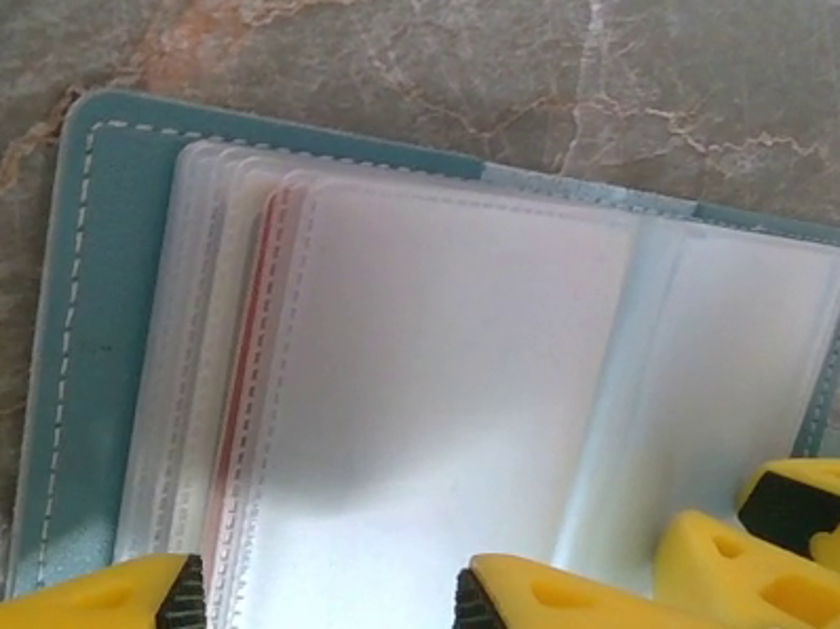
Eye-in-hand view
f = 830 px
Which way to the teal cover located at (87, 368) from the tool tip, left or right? left
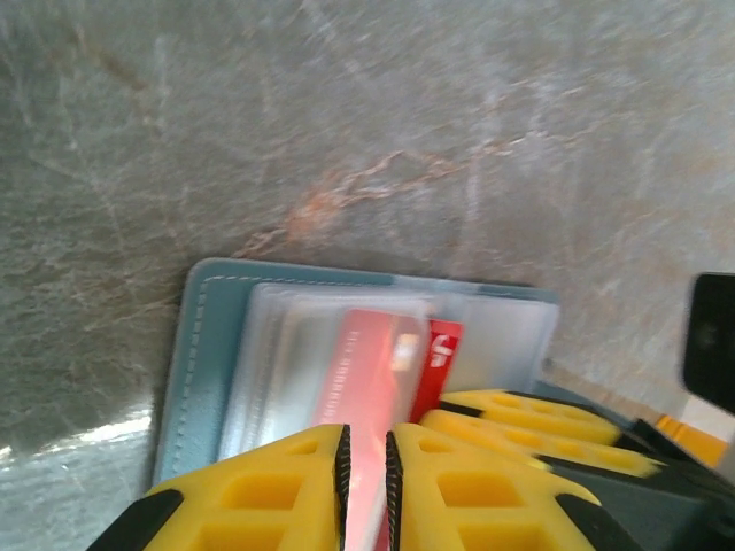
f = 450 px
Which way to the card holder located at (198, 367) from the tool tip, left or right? left
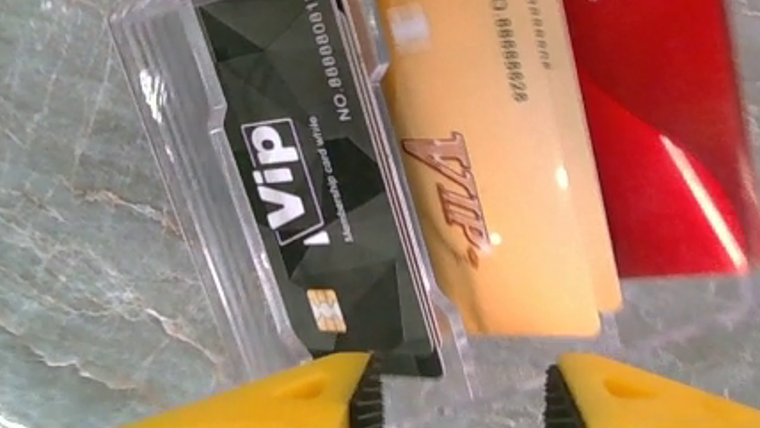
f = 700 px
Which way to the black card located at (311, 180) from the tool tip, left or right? left
